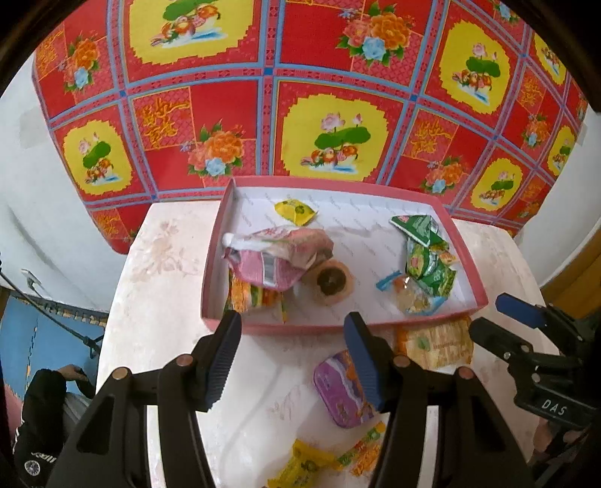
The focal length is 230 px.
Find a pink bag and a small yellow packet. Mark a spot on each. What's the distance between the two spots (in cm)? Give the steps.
Pink bag: at (278, 255), depth ≈ 15.5 cm
Small yellow packet: at (295, 212), depth ≈ 24.0 cm
Difference across the image ≈ 4.8 cm
Depth difference = 24.0 − 15.5 = 8.5 cm
Total distance = √(difference across the image² + depth difference²) = √(4.8² + 8.5²) = 9.8 cm
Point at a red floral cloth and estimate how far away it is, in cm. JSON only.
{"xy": [300, 94], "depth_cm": 17.6}
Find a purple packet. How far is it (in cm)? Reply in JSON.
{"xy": [338, 390], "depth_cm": 14.2}
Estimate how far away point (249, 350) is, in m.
0.170
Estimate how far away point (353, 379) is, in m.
0.147
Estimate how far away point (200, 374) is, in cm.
6.8
